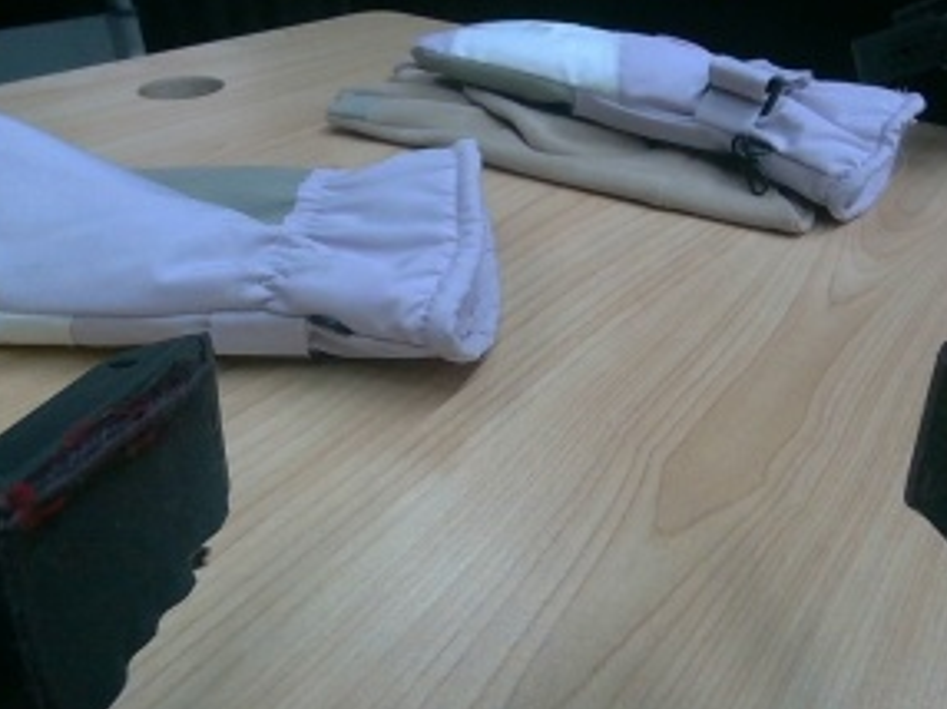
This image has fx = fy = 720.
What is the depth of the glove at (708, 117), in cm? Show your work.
Actual size ≈ 23.1 cm
Opposite edges: (414, 49), (891, 160)
Size in the image = √((891 − 414)² + (160 − 49)²) = 490 px
Distance from the camera = focal length × actual size / size in the image = 720 × 23.1 / 490 = 33.9 cm
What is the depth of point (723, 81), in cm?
30.8
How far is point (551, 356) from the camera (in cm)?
22.0
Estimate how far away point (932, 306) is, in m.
0.25
